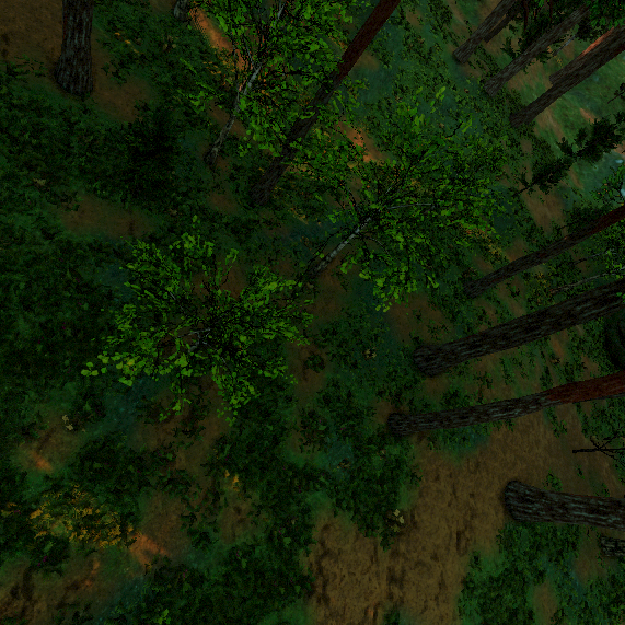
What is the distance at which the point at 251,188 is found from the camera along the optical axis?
616 inches

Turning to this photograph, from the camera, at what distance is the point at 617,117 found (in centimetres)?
2486

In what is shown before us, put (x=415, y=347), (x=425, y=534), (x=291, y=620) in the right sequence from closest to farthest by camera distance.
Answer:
(x=291, y=620), (x=425, y=534), (x=415, y=347)

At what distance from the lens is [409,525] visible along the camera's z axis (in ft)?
42.0

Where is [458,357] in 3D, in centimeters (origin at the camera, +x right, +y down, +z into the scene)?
(569, 177, 1366)

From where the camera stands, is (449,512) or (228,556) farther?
(449,512)

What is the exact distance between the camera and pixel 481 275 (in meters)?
20.0

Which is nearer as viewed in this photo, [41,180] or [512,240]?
[41,180]

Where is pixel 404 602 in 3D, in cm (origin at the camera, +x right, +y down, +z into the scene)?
(311, 983, 1168)

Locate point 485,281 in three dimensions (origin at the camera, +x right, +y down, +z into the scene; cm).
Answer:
(867, -152, 1759)

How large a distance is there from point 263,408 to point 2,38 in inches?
575

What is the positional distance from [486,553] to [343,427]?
7.95 metres

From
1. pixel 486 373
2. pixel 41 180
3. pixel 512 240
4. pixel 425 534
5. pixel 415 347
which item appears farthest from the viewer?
pixel 512 240

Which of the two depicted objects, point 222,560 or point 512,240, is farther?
point 512,240

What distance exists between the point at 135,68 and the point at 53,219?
26.0ft

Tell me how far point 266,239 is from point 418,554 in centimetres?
1341

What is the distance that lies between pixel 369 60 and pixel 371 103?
2.42 meters

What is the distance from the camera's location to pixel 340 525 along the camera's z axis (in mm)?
11313

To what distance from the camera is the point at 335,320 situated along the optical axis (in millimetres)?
14701

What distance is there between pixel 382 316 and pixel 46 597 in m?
13.5

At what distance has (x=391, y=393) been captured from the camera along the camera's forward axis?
14002mm

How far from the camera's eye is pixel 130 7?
49.1 ft

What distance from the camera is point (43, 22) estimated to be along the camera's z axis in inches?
489
